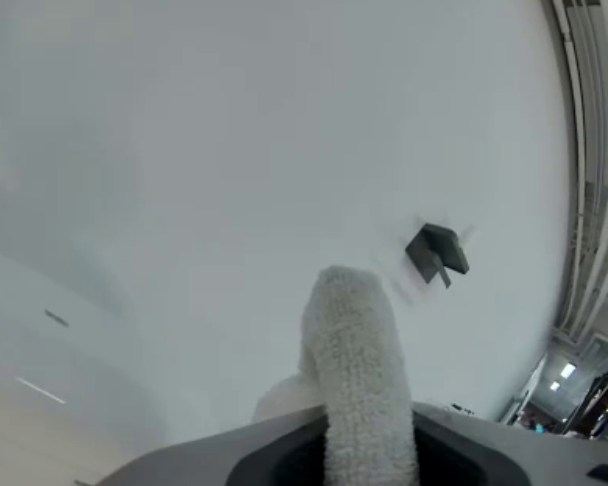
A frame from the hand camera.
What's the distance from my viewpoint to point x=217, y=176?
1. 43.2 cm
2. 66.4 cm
1.
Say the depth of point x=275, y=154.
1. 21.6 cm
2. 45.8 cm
2.
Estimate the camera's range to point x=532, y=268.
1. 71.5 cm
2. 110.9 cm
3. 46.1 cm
2.
